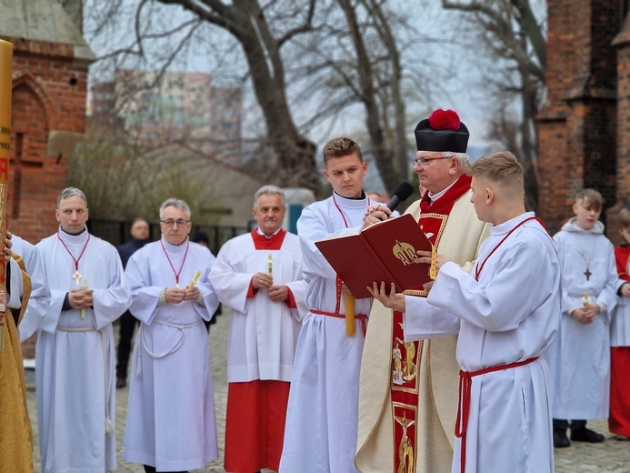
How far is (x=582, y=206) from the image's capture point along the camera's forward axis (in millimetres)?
8352

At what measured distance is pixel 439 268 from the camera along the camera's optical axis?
425 centimetres

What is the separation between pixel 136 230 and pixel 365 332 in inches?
266

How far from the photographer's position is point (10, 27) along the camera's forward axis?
11.4m

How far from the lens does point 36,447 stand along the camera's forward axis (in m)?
8.18

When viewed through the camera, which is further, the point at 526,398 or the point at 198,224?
the point at 198,224

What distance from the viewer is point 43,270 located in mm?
6523

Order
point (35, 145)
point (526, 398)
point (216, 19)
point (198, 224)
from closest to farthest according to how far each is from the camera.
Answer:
1. point (526, 398)
2. point (35, 145)
3. point (216, 19)
4. point (198, 224)

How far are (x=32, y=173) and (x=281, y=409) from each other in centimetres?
641

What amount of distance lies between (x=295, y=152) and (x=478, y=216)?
60.7 ft

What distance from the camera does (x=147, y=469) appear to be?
701 centimetres

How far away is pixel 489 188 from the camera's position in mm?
4168

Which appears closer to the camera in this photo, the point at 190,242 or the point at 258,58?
the point at 190,242

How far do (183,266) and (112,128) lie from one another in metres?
14.4

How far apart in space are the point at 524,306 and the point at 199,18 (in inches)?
720

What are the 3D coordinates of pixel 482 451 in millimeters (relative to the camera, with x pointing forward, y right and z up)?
(4105, 763, -980)

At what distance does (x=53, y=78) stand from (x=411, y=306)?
858 cm

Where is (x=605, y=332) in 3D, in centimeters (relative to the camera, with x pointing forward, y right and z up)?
(866, 280, -92)

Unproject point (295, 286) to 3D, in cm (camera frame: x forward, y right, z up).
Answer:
(684, -15, -38)

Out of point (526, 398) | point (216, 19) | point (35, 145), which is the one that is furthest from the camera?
point (216, 19)

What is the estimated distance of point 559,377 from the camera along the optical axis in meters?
8.64

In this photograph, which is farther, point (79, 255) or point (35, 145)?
point (35, 145)

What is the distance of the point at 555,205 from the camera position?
17.2 meters
